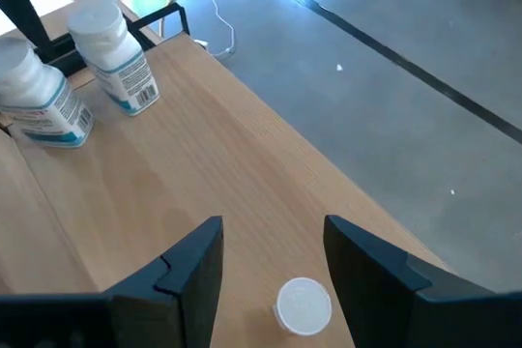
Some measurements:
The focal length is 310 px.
Operator: Tell me the horizontal and vertical moves to align the end effector with the small white-capped bottle @ <303, 306>. (in mm)
Robot: The sideways and vertical offset from the gripper's axis to the small white-capped bottle @ <303, 306> is 16 mm right and 57 mm down.
Operator: How far must the end effector move forward until its tips are level with the small white-capped bottle @ <303, 306>? (in mm)
Robot: To be level with the small white-capped bottle @ <303, 306>, the gripper must still advance 23 mm.
